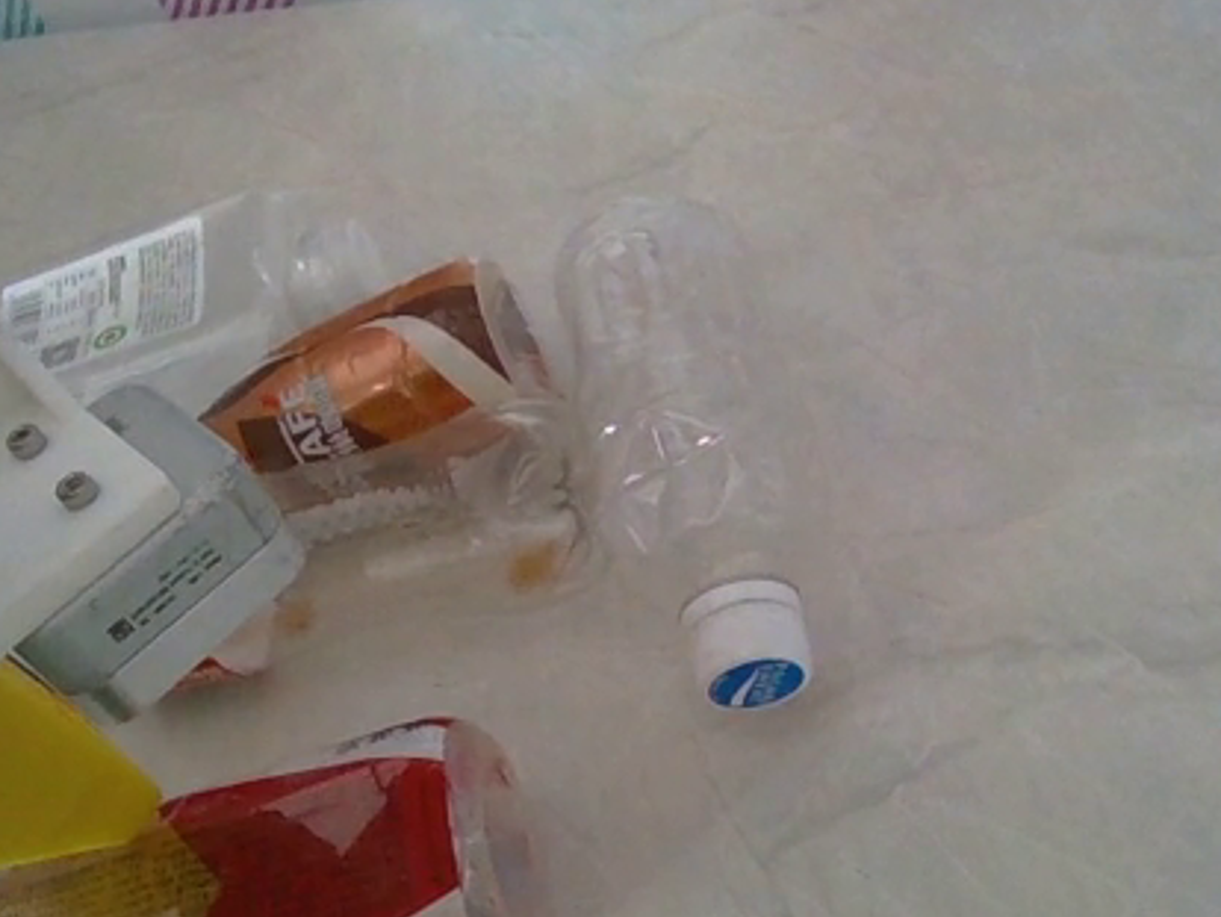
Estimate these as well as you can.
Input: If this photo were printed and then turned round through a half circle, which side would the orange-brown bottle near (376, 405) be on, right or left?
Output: right
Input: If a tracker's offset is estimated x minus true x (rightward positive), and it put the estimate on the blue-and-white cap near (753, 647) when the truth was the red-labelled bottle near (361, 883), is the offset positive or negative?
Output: positive
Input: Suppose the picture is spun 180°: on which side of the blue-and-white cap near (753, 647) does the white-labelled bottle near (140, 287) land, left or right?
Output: right
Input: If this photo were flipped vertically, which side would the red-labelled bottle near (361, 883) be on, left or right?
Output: left
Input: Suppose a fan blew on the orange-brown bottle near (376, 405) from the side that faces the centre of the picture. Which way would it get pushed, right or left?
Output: left
